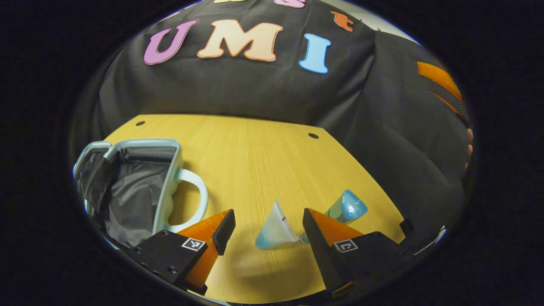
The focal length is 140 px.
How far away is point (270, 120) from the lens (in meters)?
0.67

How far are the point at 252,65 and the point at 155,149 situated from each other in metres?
0.51

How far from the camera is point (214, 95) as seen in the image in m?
0.52

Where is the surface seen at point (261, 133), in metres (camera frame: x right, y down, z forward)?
(-0.040, -0.097, 0.511)

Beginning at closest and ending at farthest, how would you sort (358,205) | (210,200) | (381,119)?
1. (358,205)
2. (210,200)
3. (381,119)

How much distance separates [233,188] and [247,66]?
54.3cm

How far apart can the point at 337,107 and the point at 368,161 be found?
1.423 feet

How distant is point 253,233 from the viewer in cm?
19.1

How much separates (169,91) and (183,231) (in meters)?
0.68

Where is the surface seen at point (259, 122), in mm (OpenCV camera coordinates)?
(-59, -174, 602)

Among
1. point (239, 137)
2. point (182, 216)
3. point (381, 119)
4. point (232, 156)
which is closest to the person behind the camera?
point (182, 216)

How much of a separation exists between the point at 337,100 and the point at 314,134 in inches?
10.88

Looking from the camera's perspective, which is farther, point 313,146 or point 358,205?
point 313,146

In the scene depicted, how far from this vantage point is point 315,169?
0.38m

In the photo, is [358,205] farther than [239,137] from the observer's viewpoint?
No

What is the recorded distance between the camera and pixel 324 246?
0.07 meters

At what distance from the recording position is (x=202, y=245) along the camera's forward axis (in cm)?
6.2

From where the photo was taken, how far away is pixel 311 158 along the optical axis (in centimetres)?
43.0

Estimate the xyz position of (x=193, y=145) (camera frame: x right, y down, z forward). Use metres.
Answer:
(-0.235, -0.033, 0.356)

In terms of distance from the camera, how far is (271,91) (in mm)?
559

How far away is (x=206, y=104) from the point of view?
0.54 meters

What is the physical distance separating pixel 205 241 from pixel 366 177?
51.0 centimetres
